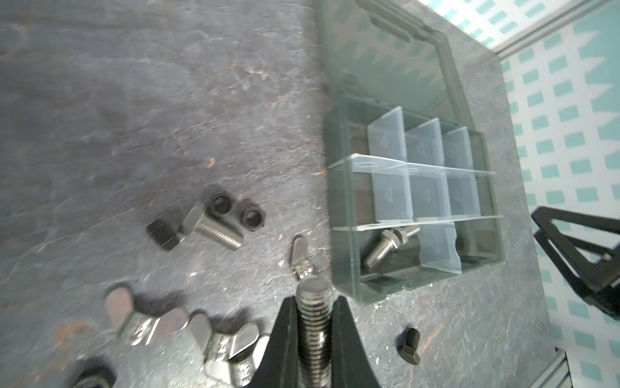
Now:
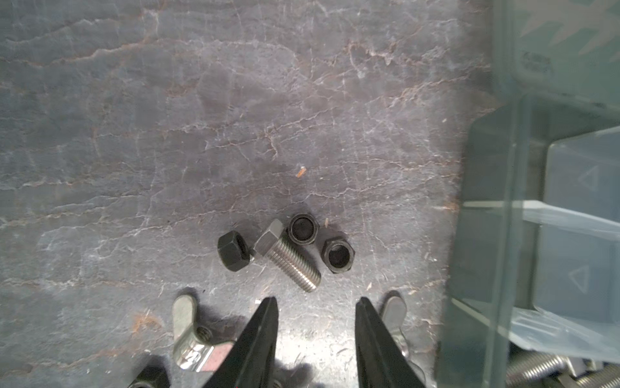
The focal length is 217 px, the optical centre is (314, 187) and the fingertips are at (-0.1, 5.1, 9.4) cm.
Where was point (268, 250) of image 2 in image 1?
[196, 223]
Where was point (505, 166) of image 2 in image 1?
[341, 138]
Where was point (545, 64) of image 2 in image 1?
[355, 80]
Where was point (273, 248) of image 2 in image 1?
[200, 221]
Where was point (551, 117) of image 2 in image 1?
[365, 111]
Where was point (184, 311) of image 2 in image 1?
[120, 302]
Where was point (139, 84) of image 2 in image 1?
[13, 99]
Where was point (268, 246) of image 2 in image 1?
[196, 220]
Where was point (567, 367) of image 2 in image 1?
[394, 245]
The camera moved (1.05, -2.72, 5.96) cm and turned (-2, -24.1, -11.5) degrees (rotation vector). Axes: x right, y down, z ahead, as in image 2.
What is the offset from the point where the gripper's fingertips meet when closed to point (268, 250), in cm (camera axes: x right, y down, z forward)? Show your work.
In image 1: (196, 223)
Lens distortion: small
Corrected for the turn = (196, 223) rotated by (2, 24.1, 11.5) degrees = (294, 199)
Parallax in y = 199 - 250 = -51 px
Pixels from centre = 199 - 187 = 12 px
Depth = (focal length × move down - pixels from centre × move ahead) / parallax = (217 × (-2.72) - 12 × 5.96) / (-51) = (-590.24 - 71.52) / (-51) = -661.76 / (-51) = 13.0 cm
Right of the camera ≈ -2.8 cm
Down from the camera ≈ 3.5 cm
From the fingertips = (right, down, depth) - fingertips = (-2.8, 3.5, 13.0) - (-0.1, 5.1, 9.4) = (-2.7, -1.6, 3.6) cm
If I closed now, would that point be between the fingertips? no
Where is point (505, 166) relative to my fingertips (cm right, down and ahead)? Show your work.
In image 1: (341, 138)
Lens distortion: small
Corrected for the turn = (341, 138) rotated by (2, 24.1, 11.5) degrees = (458, 139)
Parallax in x = 458 - 505 = -47 px
Pixels from centre = 458 - 314 = 144 px
Depth = (focal length × move right - pixels from centre × move ahead) / parallax = (217 × 1.05 - 144 × 5.96) / (-47) = (227.85 - 858.24) / (-47) = -630.39 / (-47) = 13.4 cm
Right of the camera = (x - centre x) × depth / focal length = (505 - 314) × 13.4 / 217 = 11.8 cm
Down from the camera = (y - centre y) × depth / focal length = (166 - 187) × 13.4 / 217 = -1.3 cm
From the fingertips = (right, down, depth) - fingertips = (11.8, -1.3, 13.4) - (-0.1, 5.1, 9.4) = (11.9, -6.4, 4.0) cm
If I closed now, would that point be between the fingertips? no
